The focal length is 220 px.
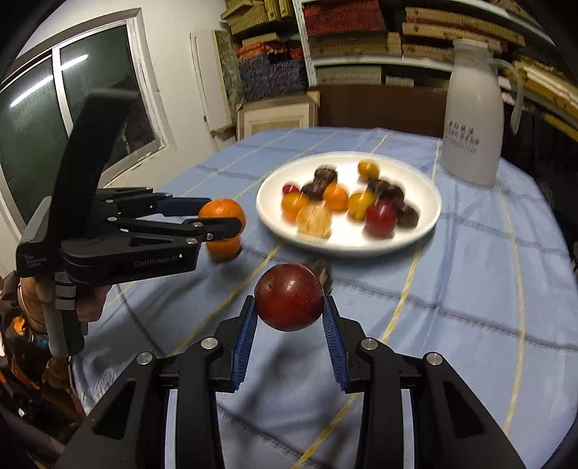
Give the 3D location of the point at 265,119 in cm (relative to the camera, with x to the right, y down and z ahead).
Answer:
(-16.7, -84.3, 130.5)

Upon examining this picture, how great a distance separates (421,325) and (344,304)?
76 millimetres

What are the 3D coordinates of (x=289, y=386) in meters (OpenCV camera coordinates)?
(-0.001, 0.109, 0.148)

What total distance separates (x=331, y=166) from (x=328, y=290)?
10.25 inches

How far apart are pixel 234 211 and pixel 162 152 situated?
4.401 ft

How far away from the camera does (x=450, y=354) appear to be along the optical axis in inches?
5.34

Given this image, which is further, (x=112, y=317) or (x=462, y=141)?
(x=462, y=141)

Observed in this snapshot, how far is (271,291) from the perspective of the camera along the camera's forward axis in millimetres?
108

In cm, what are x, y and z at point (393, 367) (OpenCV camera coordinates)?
(3.3, 3.9, 5.9)

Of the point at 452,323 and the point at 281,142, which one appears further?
the point at 281,142

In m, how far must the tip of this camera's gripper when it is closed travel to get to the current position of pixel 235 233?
0.08

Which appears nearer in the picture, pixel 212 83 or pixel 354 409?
pixel 354 409

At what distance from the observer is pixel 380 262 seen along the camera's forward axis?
228mm

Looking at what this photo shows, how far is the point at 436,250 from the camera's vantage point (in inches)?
8.77

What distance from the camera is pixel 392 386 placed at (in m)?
0.05

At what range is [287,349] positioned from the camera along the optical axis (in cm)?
17.5

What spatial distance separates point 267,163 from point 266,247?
0.963ft

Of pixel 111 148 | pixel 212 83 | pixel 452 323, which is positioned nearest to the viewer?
pixel 111 148

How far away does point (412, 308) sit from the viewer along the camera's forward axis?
178 mm

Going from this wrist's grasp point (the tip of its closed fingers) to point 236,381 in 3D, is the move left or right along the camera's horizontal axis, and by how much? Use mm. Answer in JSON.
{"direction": "left", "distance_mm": 19}

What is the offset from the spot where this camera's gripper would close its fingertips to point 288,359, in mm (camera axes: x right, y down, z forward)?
(-3, 57, 37)

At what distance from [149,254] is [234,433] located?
0.464ft

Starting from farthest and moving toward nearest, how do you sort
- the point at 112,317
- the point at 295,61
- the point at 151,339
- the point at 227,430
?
the point at 295,61, the point at 112,317, the point at 151,339, the point at 227,430

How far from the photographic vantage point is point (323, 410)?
129mm

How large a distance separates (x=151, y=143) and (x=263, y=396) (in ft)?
5.01

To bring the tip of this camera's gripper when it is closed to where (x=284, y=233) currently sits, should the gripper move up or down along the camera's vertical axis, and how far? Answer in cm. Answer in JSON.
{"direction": "up", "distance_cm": 5.0}

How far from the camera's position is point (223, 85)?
49.16 inches
